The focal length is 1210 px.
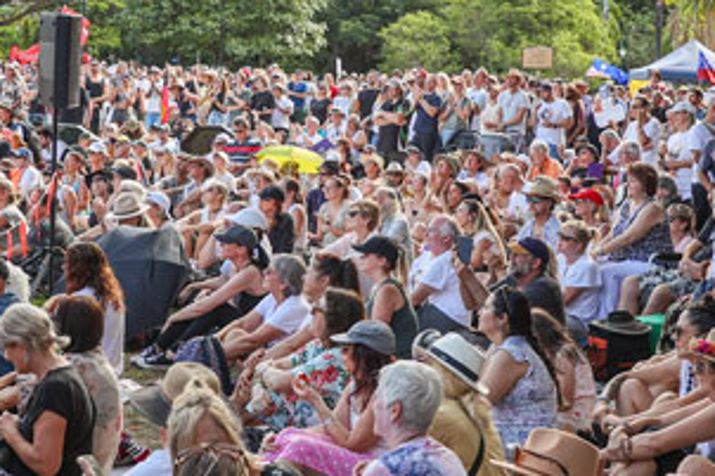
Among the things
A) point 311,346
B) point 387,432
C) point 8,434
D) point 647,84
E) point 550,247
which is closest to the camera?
point 387,432

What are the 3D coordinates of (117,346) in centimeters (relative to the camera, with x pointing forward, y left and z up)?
(769, 153, -69)

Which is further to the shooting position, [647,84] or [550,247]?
[647,84]

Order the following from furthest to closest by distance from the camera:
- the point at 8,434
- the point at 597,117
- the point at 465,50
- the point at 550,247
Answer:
the point at 465,50
the point at 597,117
the point at 550,247
the point at 8,434

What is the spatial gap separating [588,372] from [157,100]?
18689 millimetres

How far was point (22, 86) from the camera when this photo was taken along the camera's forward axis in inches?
1066

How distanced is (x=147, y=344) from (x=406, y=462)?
588 centimetres

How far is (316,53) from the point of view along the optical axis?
4641cm

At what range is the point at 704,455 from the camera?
5.18 meters

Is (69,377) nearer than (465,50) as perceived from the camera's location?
Yes

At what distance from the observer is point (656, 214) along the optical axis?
9.22 meters

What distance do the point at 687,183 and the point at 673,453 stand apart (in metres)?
6.35

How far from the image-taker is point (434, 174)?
12.0 metres

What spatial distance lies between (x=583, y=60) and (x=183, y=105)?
22.3 m

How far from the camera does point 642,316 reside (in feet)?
28.2

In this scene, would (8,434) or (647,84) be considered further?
(647,84)

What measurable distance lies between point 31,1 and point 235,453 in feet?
153

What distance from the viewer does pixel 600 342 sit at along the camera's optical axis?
7.89 meters

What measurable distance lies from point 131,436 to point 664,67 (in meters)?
18.7

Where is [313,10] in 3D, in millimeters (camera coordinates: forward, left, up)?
(45837, 1681, 8710)

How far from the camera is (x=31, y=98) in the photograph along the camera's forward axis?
2485 cm

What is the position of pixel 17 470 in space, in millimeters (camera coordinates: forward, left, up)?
(5461, 1533, -1044)

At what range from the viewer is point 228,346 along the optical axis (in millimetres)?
8400
